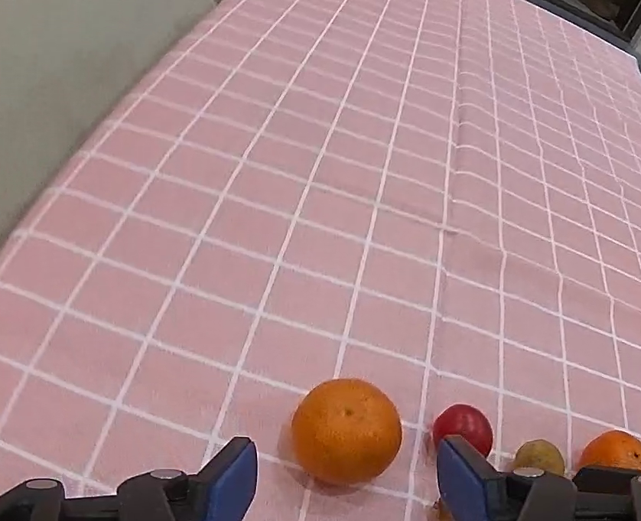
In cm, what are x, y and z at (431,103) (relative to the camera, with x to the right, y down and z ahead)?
(9.7, -14.1, 49.3)

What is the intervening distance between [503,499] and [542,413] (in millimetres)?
222

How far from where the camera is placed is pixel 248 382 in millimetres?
267

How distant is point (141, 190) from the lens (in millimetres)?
335

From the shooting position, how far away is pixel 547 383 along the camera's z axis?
1.019 ft

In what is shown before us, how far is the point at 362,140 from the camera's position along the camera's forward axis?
0.426 metres

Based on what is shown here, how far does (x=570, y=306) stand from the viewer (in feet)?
1.183

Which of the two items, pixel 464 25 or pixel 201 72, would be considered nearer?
pixel 201 72

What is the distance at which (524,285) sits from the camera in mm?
362

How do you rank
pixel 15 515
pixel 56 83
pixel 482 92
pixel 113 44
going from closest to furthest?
pixel 15 515 < pixel 56 83 < pixel 113 44 < pixel 482 92

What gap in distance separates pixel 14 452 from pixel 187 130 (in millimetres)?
246

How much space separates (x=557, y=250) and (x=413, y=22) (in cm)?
35.7

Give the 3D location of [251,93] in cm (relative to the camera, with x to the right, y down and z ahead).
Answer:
(-5.4, -13.0, 43.4)

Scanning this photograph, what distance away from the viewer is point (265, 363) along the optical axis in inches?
10.86

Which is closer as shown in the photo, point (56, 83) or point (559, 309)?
point (559, 309)

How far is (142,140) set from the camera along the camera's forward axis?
14.45 inches

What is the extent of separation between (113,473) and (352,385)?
4.32 inches

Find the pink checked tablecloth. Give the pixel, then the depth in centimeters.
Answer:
[382,170], 40.4 centimeters
